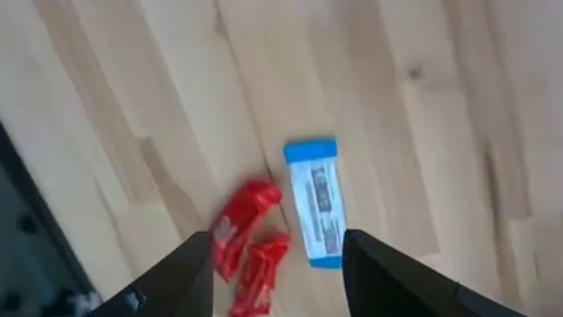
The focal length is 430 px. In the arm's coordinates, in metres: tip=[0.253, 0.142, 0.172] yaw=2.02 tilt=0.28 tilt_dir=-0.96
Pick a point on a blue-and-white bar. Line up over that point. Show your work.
Blue-and-white bar: at (316, 203)
Where the gripper would land: (344, 101)
Offset right in the picture ~ -0.012 m
Offset up in the picture ~ -0.069 m
Picture right, in the arm's axes = (cos(yaw), sin(yaw)) = (cos(2.02), sin(2.02)) = (-0.434, 0.901)
Picture up, in the arm's axes = (-sin(yaw), cos(yaw)) = (-0.901, -0.434)
Move = offset right * picture right + offset up * picture up = -0.012 * (-0.434, 0.901) + (-0.069) * (-0.901, -0.434) = (0.067, 0.019) m
Target = tip + move = (0.253, 0.142) + (0.067, 0.019) = (0.320, 0.161) m
Distance to move = sqrt(0.067**2 + 0.019**2) = 0.070 m
Already lined up (within 0.02 m)? 0.070 >= 0.02, so no
